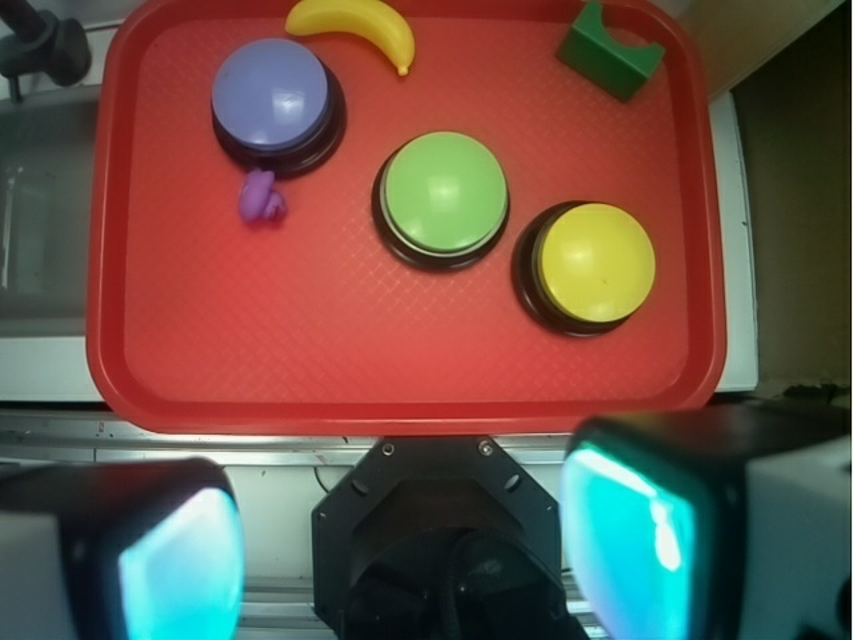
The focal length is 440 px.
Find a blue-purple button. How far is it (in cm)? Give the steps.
Position in the image: (269, 92)
Opposite edges: (226, 58), (325, 157)
Size in the image = sqrt((325 - 226)^2 + (157 - 58)^2) = 140 px
Real size: about 8.3 cm
Depth = focal length * real size / size in the image = 440 * 8.3 / 140 = 26.1 cm
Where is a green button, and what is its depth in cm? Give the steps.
Position in the image: (444, 192)
Opposite edges: (384, 192), (507, 192)
Size in the image = 507 - 384 = 123 px
Real size: about 7.2 cm
Depth = focal length * real size / size in the image = 440 * 7.2 / 123 = 25.8 cm
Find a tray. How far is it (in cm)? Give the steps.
Position in the image: (332, 347)
Opposite edges: (92, 218), (717, 218)
Size in the image = 717 - 92 = 625 px
Real size: about 40.5 cm
Depth = focal length * real size / size in the image = 440 * 40.5 / 625 = 28.5 cm
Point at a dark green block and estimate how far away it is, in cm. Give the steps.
Position in the image: (609, 54)
Opposite edges: (572, 25), (648, 80)
Size in the image = sqrt((648 - 572)^2 + (80 - 25)^2) = 94 px
Real size: about 6.0 cm
Depth = focal length * real size / size in the image = 440 * 6.0 / 94 = 28.1 cm
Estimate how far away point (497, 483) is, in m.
0.26
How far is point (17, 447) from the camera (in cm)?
27.1
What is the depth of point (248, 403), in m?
0.28
